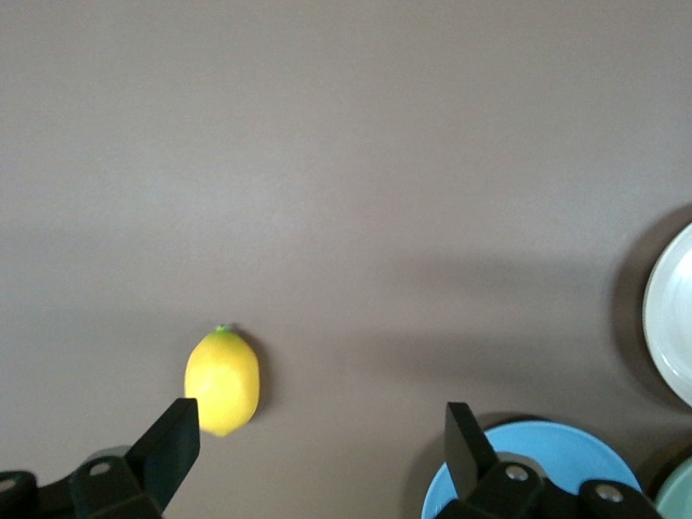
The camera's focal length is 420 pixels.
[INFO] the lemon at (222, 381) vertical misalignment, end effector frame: 1.9 inches down
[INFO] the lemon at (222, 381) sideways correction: 3.7 inches left
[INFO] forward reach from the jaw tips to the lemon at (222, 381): 6.8 inches
